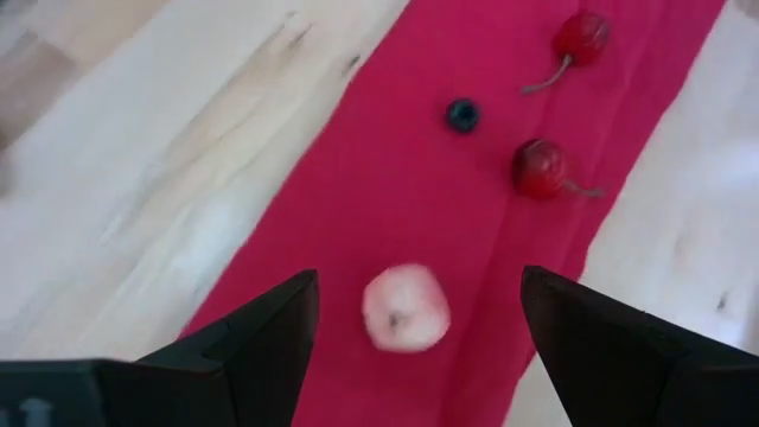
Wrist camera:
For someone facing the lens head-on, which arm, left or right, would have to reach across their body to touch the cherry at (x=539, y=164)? Right.
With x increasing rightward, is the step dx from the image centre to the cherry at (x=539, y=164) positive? Yes.
